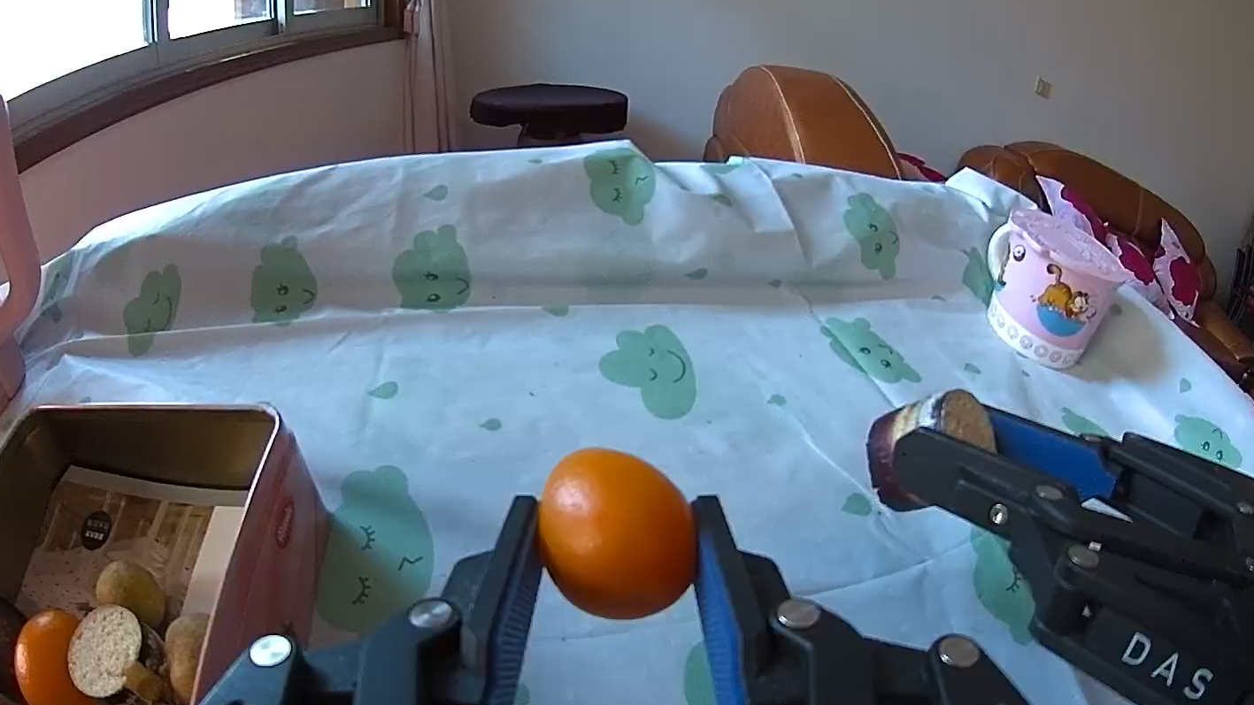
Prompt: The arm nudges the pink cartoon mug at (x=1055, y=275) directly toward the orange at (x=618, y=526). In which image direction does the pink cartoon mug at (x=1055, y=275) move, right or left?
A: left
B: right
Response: A

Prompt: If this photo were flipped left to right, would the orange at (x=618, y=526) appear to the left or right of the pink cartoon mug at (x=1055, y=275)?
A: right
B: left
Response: A

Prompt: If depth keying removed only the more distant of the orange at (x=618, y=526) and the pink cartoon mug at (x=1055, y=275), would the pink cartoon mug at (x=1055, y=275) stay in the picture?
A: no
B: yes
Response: A

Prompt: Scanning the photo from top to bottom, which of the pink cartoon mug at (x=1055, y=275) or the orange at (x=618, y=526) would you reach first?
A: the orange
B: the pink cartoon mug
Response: B

